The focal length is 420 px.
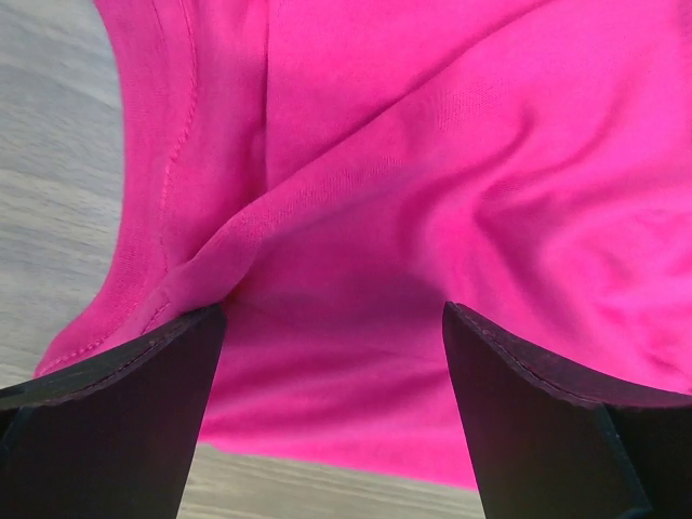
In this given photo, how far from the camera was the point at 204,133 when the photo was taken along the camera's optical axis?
137 mm

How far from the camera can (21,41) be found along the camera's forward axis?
0.129 m

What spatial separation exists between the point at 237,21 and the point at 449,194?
8.6 cm

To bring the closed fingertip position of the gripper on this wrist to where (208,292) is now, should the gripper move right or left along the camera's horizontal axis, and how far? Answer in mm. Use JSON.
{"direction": "left", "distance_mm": 43}

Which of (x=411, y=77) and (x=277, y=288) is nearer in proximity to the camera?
(x=411, y=77)

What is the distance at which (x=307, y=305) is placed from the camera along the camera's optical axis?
15.7cm

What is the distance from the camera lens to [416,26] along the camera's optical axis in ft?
0.420

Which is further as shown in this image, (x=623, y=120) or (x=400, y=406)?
(x=400, y=406)

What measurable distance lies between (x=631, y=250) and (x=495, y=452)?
96 mm

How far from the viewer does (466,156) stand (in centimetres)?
13.8

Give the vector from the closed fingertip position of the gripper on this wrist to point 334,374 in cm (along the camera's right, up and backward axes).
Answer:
(0.0, -2.7, -2.0)

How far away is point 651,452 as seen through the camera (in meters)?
0.052

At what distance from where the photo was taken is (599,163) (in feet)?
0.462

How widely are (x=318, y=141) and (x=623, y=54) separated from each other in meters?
0.099

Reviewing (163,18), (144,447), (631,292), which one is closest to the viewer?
(144,447)

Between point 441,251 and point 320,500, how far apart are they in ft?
0.447

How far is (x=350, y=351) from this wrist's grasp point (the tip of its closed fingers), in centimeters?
2.6

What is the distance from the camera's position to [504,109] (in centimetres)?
13.4

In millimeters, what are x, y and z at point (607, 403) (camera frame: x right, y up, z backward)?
(38, -20, -62)

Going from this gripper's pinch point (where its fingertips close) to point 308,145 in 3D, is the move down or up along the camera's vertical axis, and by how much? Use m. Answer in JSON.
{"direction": "up", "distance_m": 0.055}

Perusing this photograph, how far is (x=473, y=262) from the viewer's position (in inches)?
6.11

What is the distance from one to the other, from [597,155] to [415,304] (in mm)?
80

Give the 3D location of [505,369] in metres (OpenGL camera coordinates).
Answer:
(0.035, -0.023, -0.094)

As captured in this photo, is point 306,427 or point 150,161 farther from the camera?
point 306,427

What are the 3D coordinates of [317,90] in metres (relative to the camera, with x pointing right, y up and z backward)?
(-0.010, 0.055, -0.133)

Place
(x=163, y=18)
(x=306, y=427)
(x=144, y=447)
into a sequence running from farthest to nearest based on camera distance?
(x=306, y=427) → (x=163, y=18) → (x=144, y=447)

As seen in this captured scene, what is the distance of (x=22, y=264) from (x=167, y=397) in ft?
0.308
